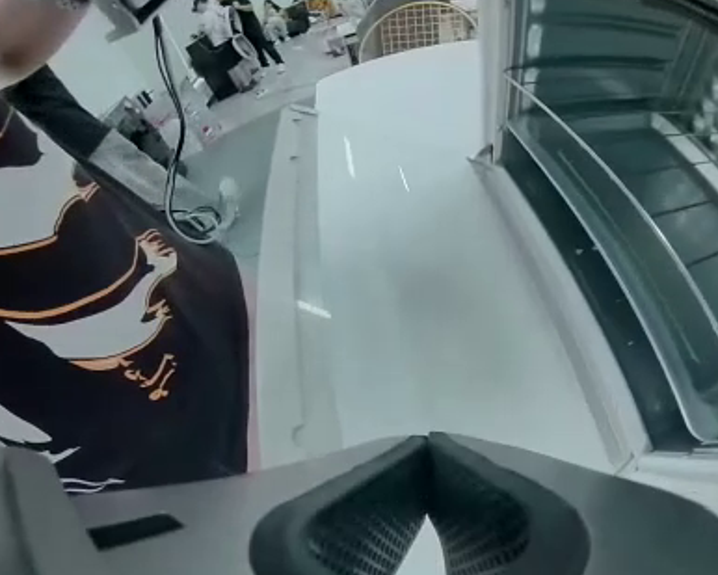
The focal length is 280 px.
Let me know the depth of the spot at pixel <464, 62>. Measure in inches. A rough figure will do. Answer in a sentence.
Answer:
Judging by eye, the spot at pixel <464, 62> is 19 in from the camera.
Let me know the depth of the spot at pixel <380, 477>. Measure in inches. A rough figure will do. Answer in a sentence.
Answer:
Judging by eye, the spot at pixel <380, 477> is 3 in from the camera.
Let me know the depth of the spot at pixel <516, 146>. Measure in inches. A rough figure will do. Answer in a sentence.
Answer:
Judging by eye, the spot at pixel <516, 146> is 10 in from the camera.
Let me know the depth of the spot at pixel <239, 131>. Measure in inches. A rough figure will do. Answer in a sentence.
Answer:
Judging by eye, the spot at pixel <239, 131> is 103 in from the camera.
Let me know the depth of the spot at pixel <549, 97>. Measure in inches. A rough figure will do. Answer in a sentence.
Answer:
Judging by eye, the spot at pixel <549, 97> is 8 in from the camera.
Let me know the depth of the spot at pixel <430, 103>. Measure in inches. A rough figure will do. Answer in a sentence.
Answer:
Judging by eye, the spot at pixel <430, 103> is 18 in from the camera.
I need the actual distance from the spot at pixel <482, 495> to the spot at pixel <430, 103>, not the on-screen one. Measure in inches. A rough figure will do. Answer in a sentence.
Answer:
Measured in 3D, the distance from the spot at pixel <482, 495> to the spot at pixel <430, 103> is 22 in.
